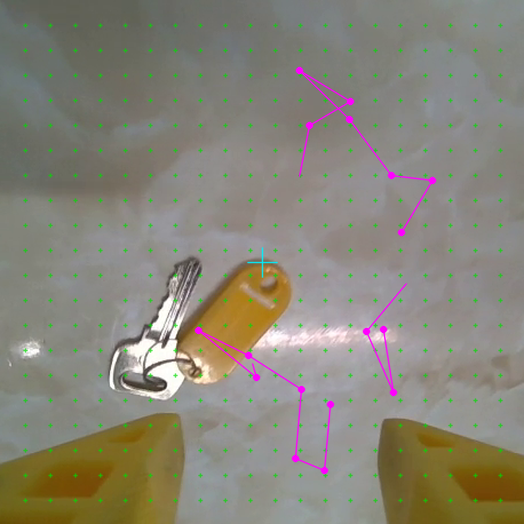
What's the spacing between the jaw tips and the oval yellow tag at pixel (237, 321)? 2.5 inches
